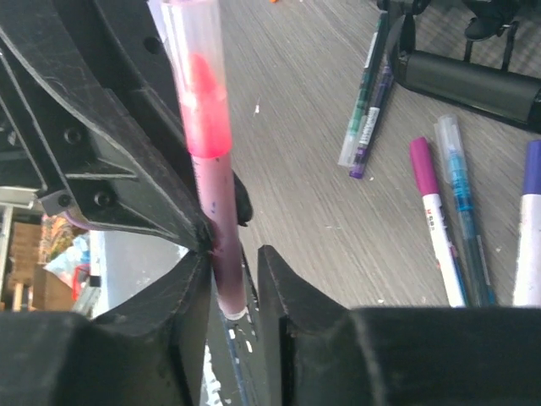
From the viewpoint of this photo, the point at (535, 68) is 0.223 m away.
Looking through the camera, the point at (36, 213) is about 3.967 m away.
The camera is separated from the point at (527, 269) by 0.203 m.
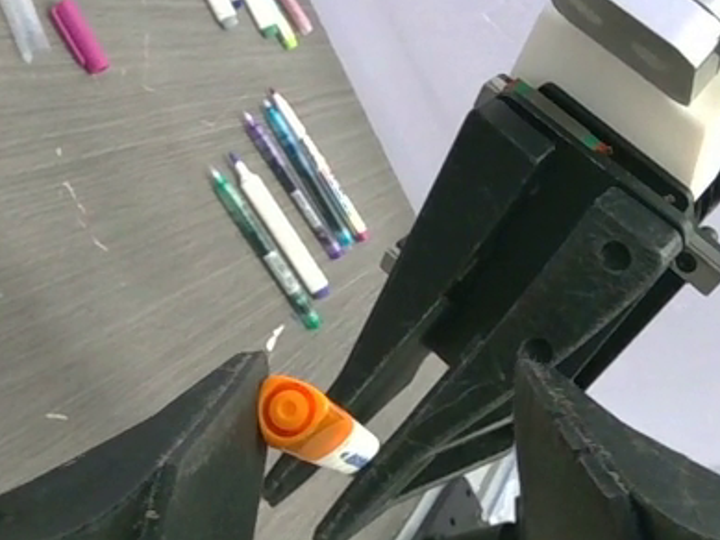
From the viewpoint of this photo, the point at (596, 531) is 0.081 m away.
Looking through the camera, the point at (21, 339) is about 0.347 m away.
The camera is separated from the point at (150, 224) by 0.440 m.
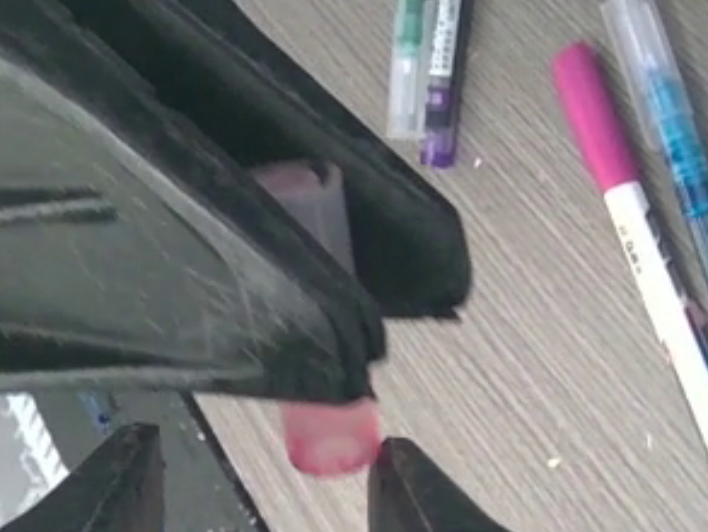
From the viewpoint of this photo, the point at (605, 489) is 0.303 m away.
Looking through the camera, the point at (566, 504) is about 0.312 m away.
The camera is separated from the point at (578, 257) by 0.307 m.
